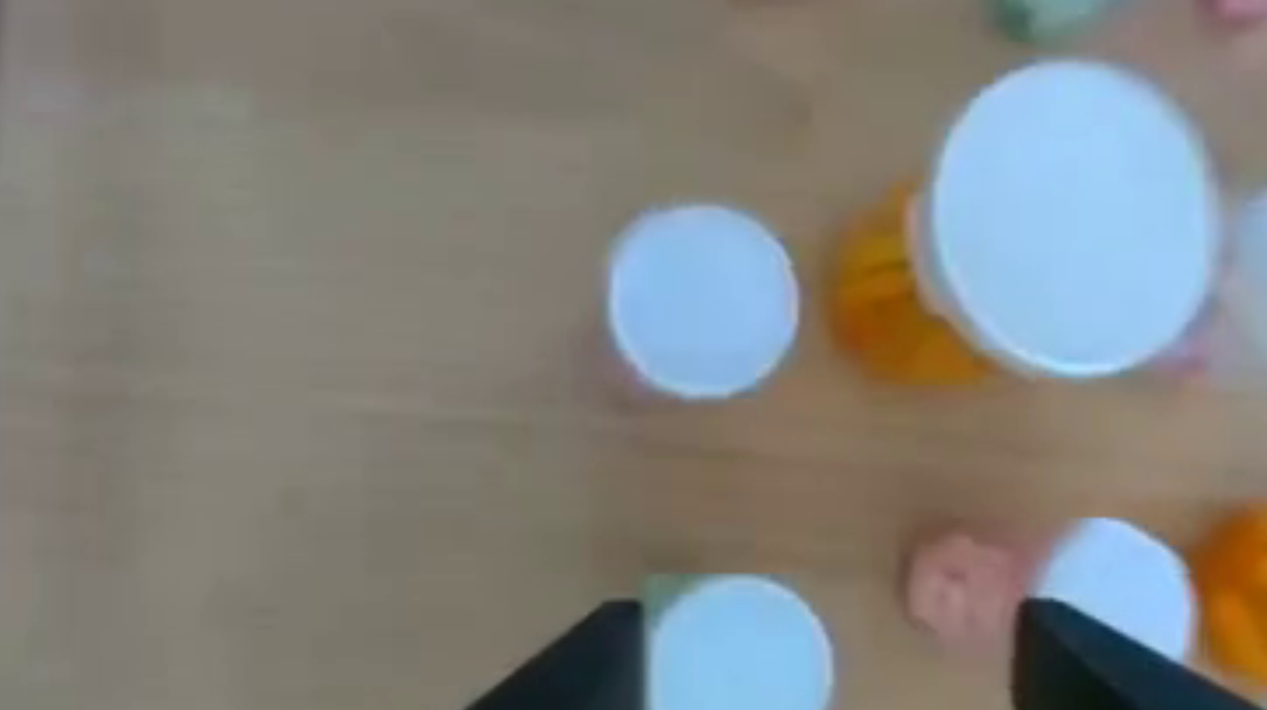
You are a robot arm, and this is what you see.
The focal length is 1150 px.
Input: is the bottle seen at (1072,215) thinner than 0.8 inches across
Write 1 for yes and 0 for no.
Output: 0
